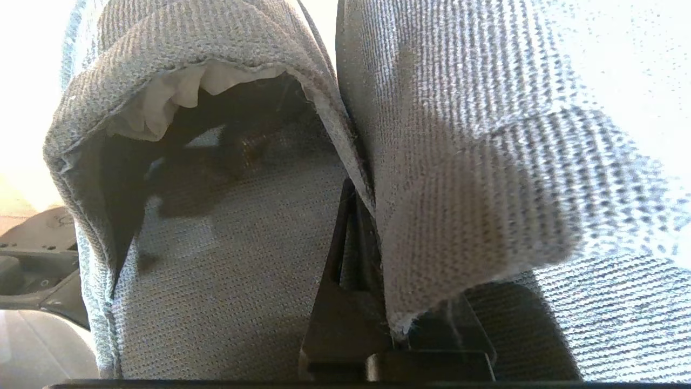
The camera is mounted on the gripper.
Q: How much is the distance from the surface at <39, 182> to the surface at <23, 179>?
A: It's about 18 mm.
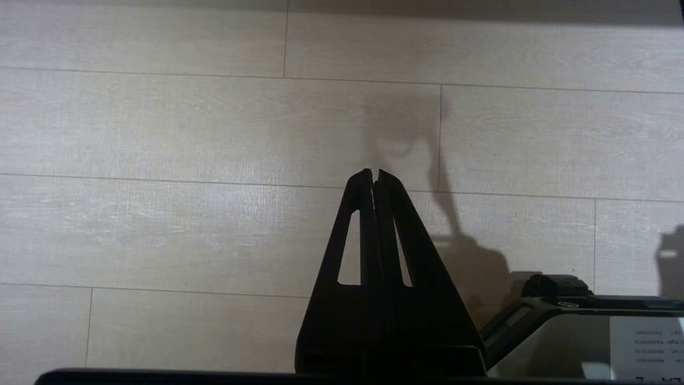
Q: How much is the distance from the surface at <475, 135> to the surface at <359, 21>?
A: It's about 302 mm.
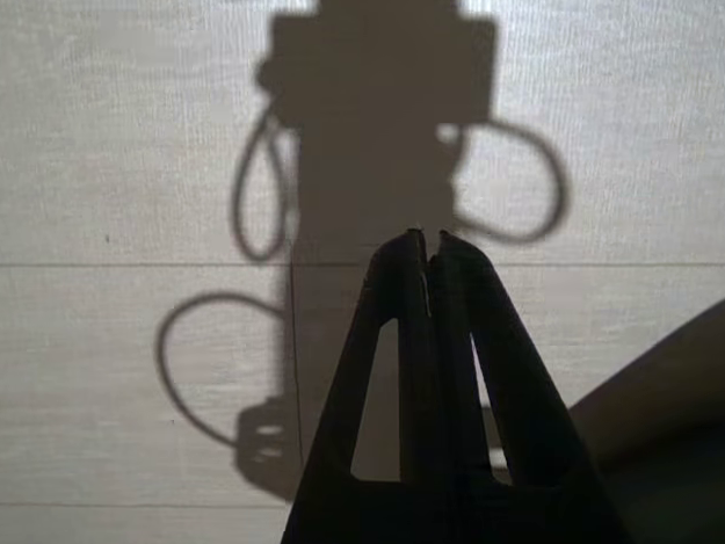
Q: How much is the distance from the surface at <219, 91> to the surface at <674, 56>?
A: It's about 272 mm.
